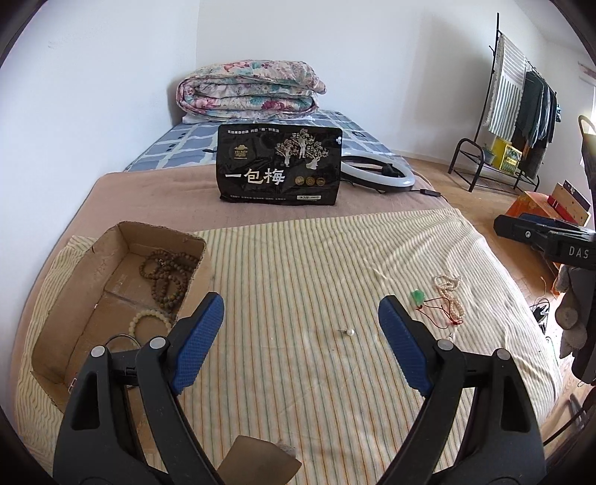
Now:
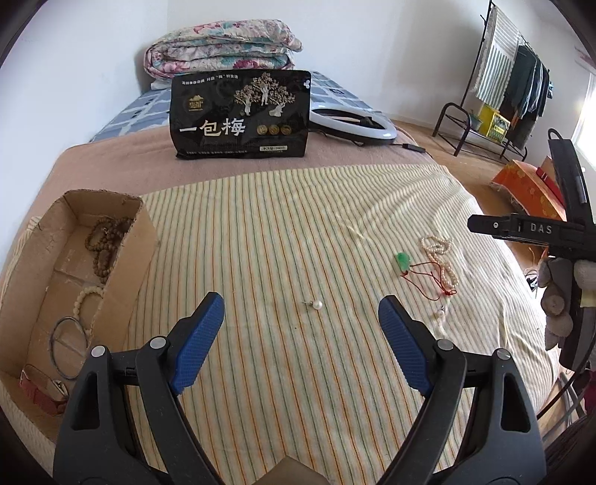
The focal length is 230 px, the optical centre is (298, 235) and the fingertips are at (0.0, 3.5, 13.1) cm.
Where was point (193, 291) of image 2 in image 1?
[248, 319]
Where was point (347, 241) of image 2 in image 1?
[373, 281]
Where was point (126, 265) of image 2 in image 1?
[192, 296]
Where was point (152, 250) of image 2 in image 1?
[208, 282]
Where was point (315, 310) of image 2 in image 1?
[348, 336]
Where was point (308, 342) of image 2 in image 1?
[343, 361]
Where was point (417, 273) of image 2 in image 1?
[429, 307]
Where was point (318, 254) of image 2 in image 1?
[350, 292]
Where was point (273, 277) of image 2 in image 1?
[315, 310]
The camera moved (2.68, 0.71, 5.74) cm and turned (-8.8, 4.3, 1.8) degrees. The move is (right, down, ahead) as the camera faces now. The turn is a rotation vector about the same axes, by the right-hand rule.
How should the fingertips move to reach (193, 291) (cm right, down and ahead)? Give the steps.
In image 1: (248, 319)
Lens distortion: too large to triangulate
Estimated depth ≈ 20.4 cm
Right of the camera ≈ -10.4 cm
Down from the camera ≈ 5.5 cm
From the fingertips = (right, down, depth) - fingertips = (-10.4, 5.5, 20.4) - (0.0, 3.5, 13.1) = (-10.4, 2.0, 7.3) cm
Between the fingers? no
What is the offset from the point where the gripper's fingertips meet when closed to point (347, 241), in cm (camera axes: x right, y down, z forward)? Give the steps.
In image 1: (373, 281)
Lens distortion: small
Corrected for the turn = (373, 281) rotated by (8.8, -4.3, -1.8) degrees = (354, 242)
Disparity in x = 354 - 347 = 7 px, too small to triangulate
Estimated depth ≈ 27.2 cm
Right of the camera = (x - centre x) * depth / focal length = (347 - 298) * 27.2 / 230 = 5.8 cm
Down from the camera = (y - centre y) * depth / focal length = (241 - 235) * 27.2 / 230 = 0.7 cm
From the fingertips = (right, down, depth) - fingertips = (5.8, 0.7, 27.2) - (0.0, 3.5, 13.1) = (5.8, -2.8, 14.1) cm
Between the fingers? no
